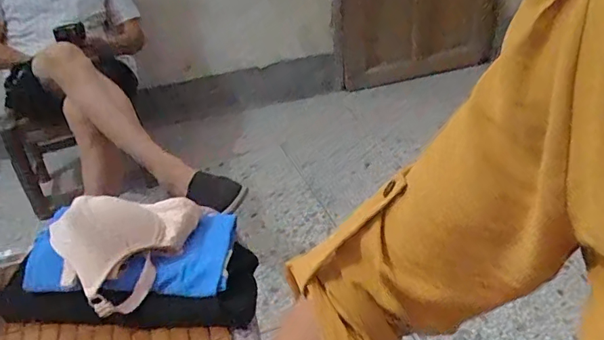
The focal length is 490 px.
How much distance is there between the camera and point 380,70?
7.831 ft

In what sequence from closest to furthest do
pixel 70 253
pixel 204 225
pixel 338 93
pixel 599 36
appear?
pixel 599 36, pixel 70 253, pixel 204 225, pixel 338 93

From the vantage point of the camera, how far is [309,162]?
1774 mm

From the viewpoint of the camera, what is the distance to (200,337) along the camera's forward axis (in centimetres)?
55.4

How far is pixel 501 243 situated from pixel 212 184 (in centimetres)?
90.9

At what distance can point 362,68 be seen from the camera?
2.36m

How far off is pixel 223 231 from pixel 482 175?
43.9 cm

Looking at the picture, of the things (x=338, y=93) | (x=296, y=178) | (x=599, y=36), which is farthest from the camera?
(x=338, y=93)

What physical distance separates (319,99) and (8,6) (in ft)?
4.30

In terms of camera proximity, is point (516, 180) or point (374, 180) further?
point (374, 180)

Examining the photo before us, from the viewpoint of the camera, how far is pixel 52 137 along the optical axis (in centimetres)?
163.4

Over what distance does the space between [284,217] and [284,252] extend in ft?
0.48

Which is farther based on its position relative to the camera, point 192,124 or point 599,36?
point 192,124

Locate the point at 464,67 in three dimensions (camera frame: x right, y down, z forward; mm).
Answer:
(837, -527, 2528)

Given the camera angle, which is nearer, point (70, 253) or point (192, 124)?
point (70, 253)

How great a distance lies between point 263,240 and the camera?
1427 mm

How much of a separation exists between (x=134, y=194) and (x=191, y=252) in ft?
3.70

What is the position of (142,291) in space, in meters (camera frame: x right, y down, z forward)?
(-0.185, 0.141, 0.572)

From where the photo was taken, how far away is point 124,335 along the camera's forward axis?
567 millimetres

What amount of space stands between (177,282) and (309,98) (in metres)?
1.90

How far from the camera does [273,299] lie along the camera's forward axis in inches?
47.69

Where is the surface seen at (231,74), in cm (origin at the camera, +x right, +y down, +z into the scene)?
(-32.2, -43.3, 224.1)

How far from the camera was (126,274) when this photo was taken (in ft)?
1.90
